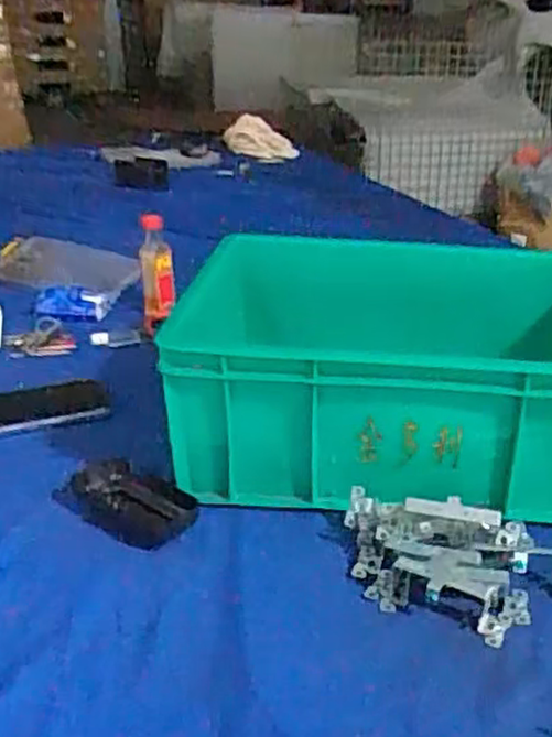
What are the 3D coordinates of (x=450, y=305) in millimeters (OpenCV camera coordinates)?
(192, -68, 878)

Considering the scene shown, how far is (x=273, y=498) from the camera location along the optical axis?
0.660 m

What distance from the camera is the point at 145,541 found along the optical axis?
2.067 ft

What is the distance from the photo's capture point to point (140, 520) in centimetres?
64.8

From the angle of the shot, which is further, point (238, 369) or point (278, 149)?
point (278, 149)

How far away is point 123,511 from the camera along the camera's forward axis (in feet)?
2.159

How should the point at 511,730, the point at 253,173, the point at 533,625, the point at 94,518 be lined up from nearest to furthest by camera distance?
the point at 511,730
the point at 533,625
the point at 94,518
the point at 253,173

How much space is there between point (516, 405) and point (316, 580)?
199 millimetres

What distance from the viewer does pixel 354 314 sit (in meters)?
0.891

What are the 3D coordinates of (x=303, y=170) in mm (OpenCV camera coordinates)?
(72, -452, 1932)

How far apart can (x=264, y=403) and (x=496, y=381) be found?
0.177 m

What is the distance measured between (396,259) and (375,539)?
1.180 feet

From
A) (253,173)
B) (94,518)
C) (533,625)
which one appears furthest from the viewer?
(253,173)

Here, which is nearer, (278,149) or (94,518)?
(94,518)

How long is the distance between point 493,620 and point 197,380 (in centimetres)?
27.9

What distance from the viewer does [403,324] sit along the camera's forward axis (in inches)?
35.11

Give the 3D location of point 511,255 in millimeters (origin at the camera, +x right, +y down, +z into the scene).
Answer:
(248, -118, 835)

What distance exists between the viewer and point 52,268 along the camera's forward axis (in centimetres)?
116.6

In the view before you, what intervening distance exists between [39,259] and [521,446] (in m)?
0.785

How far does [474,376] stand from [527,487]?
11.2 centimetres

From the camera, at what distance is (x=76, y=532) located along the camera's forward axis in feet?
2.095

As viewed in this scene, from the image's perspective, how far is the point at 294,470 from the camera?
2.132 feet
